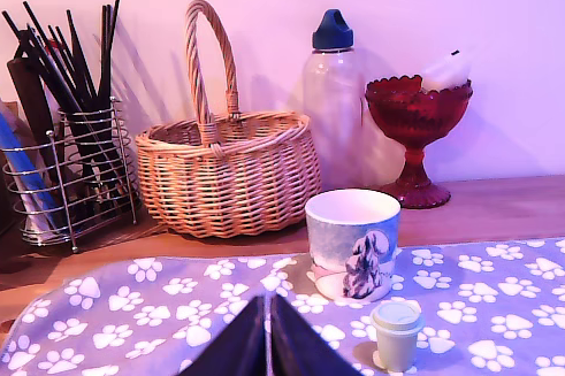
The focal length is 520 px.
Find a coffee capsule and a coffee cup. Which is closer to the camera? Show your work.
Coffee capsule: pixel (398, 335), depth: about 34.5 cm
Coffee cup: pixel (353, 242), depth: about 41.5 cm
Compare the depths: 34.5 < 41.5
Answer: coffee capsule
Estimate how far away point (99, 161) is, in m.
0.657
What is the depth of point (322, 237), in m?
0.432
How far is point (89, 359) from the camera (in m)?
0.405
